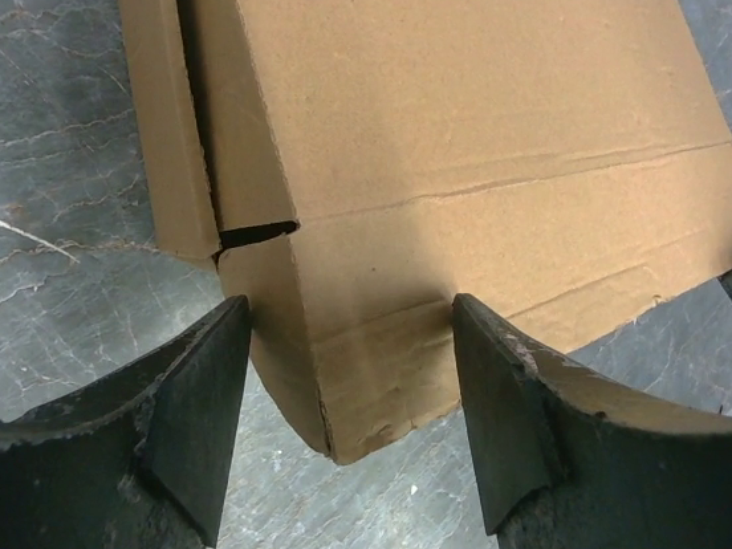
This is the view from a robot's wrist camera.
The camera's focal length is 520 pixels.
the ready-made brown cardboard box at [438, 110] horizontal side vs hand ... right
